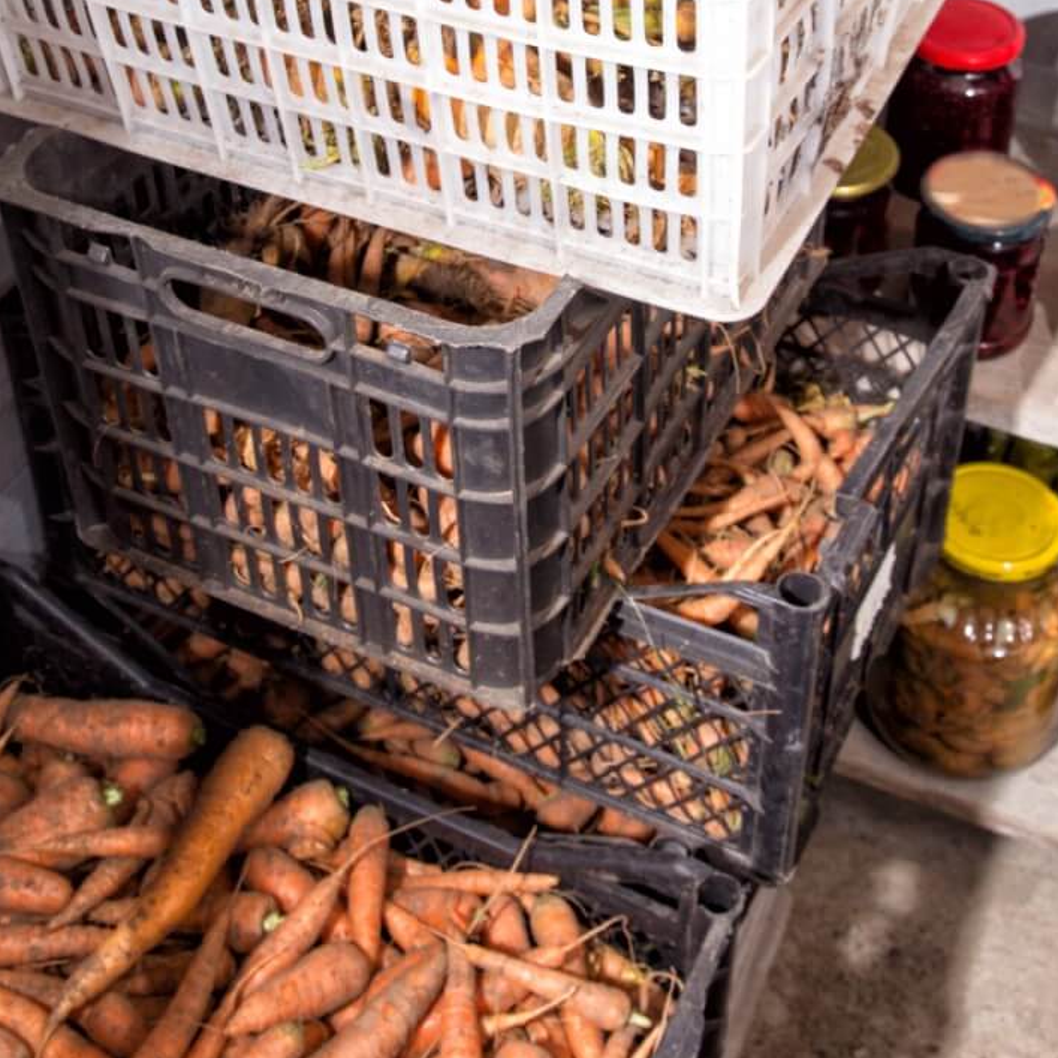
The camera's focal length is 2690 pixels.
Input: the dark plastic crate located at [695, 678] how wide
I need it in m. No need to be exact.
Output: 0.3 meters.
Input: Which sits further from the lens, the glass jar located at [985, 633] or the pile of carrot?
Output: The glass jar.
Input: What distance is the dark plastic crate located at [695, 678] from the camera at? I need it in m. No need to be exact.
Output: 1.4 meters.
